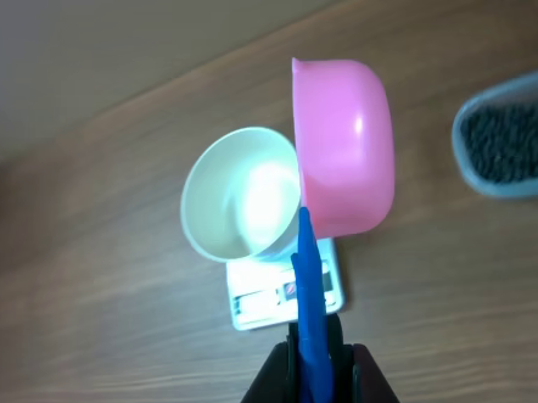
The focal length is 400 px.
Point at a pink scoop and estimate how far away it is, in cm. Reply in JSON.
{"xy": [340, 98], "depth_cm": 13.0}
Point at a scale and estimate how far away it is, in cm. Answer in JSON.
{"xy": [261, 280], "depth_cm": 51.7}
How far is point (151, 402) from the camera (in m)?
0.556
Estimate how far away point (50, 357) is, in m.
0.658
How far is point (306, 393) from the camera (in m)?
0.080
